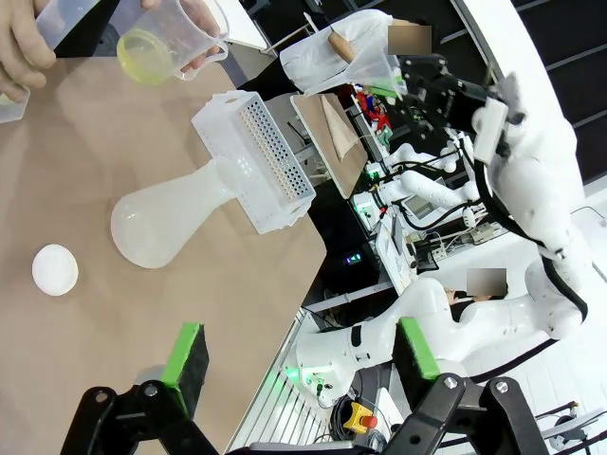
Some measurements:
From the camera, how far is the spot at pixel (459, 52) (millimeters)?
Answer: ~3521 millimeters
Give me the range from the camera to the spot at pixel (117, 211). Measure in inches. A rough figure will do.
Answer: ~16 inches
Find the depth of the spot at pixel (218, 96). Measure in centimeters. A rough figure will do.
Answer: ~60 centimeters
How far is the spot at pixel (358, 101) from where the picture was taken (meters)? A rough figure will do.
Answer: ~3.67 meters
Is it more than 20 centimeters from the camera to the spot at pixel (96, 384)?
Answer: yes
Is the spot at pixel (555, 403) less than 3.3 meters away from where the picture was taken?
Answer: yes
